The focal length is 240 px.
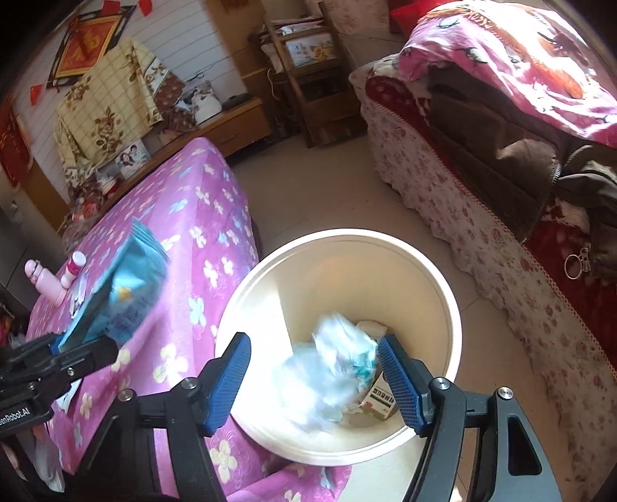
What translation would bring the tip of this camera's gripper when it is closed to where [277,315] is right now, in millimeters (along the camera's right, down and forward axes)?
(-53, 27, 221)

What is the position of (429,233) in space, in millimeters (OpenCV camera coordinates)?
(372, -126, 683)

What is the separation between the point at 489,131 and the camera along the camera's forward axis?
0.778ft

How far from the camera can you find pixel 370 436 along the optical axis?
0.636 ft

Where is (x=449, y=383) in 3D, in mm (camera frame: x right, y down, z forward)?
(50, 41, 69)

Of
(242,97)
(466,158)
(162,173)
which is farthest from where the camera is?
(242,97)

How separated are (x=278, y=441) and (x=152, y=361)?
0.134 meters

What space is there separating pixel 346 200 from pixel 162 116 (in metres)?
1.226

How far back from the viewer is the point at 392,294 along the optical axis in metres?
0.320

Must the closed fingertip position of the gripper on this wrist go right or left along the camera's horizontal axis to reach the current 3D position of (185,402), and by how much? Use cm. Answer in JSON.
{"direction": "left", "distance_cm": 4.4}

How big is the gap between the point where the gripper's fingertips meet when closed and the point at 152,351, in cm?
15.3

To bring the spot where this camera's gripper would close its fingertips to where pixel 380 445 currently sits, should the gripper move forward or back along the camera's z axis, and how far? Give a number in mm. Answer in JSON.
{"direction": "forward", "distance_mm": 22}

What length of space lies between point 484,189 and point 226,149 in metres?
1.415

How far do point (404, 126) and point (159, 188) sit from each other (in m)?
0.612

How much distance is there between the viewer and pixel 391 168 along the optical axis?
71.9 cm

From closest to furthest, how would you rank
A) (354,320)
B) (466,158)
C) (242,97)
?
(466,158) < (354,320) < (242,97)

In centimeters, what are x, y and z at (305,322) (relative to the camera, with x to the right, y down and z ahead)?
(-1.2, 8.6, 40.4)

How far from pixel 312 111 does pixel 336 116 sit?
0.142 metres

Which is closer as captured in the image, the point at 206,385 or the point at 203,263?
the point at 206,385

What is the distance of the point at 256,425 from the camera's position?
191 millimetres

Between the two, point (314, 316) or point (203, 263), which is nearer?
point (203, 263)

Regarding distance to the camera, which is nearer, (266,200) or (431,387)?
(431,387)

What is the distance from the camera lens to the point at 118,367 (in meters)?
0.169

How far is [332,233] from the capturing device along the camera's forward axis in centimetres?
29.6

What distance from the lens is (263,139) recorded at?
58.76 inches

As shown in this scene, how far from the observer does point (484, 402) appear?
0.203ft

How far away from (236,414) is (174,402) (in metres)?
0.166
